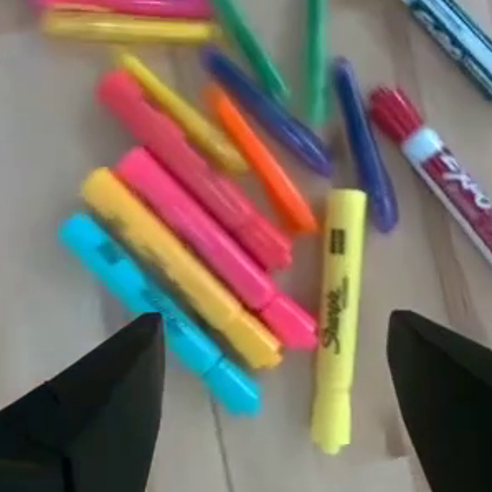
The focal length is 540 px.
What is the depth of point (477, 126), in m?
0.267
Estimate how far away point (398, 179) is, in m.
0.264
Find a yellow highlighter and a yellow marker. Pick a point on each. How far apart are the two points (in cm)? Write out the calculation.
Yellow highlighter: at (203, 134), depth ~ 25.5 cm
Yellow marker: at (109, 197), depth ~ 24.4 cm
Offset across the image ~ 5.2 cm
Depth offset = 25.5 - 24.4 = 1.1 cm
Distance = sqrt(offset across the image**2 + depth offset**2) = sqrt(5.2**2 + 1.1**2) = 5.3 cm
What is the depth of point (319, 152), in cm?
25.7
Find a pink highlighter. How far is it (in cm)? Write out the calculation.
Pixel: (137, 169)
Edges: (125, 155), (314, 346)
Span in pixels = sqrt((314 - 125)**2 + (346 - 155)**2) = 269 px
True span ~ 12.3 cm
Distance = focal length * true span / span in pixels = 540 * 12.3 / 269 = 24.7 cm
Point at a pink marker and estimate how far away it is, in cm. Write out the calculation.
Pixel: (157, 4)
Edges: (33, 1), (210, 5)
Span in pixels = sqrt((210 - 33)**2 + (5 - 1)**2) = 177 px
True span ~ 8.6 cm
Distance = focal length * true span / span in pixels = 540 * 8.6 / 177 = 26.2 cm
